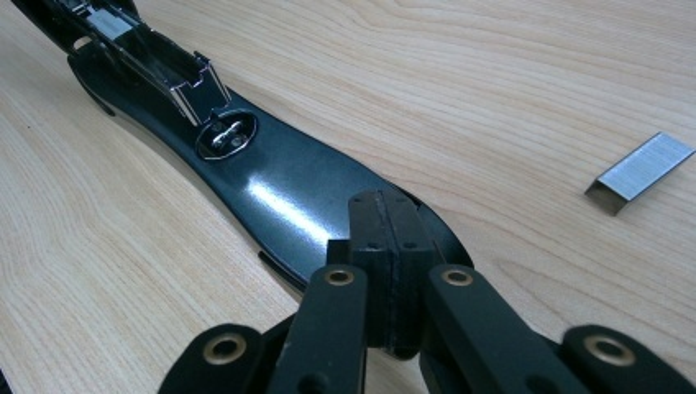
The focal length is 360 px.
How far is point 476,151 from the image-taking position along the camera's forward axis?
5.78 inches

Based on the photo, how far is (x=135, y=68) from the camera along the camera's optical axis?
0.483 ft

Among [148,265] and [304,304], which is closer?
[304,304]

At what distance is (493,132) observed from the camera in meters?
0.151

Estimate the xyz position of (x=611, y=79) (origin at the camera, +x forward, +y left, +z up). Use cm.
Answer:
(15.9, -11.9, 5.3)

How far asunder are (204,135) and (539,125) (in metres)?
0.141

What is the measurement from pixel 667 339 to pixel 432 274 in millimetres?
86

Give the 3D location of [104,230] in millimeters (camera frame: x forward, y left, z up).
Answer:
(150, 103, -14)

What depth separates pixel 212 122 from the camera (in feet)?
0.487

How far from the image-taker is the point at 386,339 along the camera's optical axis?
0.076 meters

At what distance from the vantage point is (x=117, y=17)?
15.9 centimetres

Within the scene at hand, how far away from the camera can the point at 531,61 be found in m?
0.172

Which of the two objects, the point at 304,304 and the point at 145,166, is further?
the point at 145,166

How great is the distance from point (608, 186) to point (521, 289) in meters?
0.047

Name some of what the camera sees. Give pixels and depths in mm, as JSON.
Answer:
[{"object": "bared staple channel", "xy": [143, 53], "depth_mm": 147}]

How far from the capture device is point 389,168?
0.148m

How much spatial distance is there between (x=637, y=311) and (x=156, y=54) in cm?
19.3

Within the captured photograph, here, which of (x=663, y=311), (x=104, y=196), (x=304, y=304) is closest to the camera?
(x=304, y=304)
